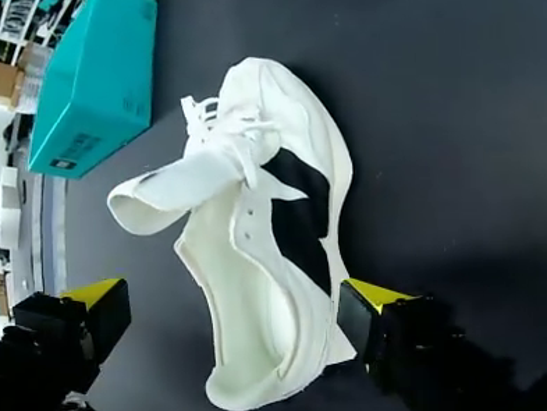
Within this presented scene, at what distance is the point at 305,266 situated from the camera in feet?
0.597

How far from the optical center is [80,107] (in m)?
0.323

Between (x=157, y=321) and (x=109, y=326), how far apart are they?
13.69 inches

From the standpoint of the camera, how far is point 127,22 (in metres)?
0.392

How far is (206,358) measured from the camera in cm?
32.3

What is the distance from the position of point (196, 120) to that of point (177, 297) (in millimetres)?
244

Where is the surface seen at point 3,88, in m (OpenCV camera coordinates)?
(-2.303, -0.960, 1.554)

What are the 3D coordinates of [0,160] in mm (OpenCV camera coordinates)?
(-3766, -517, 2716)

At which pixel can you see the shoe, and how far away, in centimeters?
(259, 238), 17.1 centimeters

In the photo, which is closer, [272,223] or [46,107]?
[272,223]

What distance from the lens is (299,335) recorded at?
171mm

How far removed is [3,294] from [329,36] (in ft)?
14.760

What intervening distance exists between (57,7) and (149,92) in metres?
3.430

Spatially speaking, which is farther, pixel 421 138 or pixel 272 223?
pixel 421 138

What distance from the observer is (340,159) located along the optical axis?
0.756ft

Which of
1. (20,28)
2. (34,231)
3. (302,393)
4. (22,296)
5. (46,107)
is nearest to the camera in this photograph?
(302,393)

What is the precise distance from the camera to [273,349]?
0.188m

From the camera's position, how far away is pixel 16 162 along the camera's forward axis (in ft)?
9.145
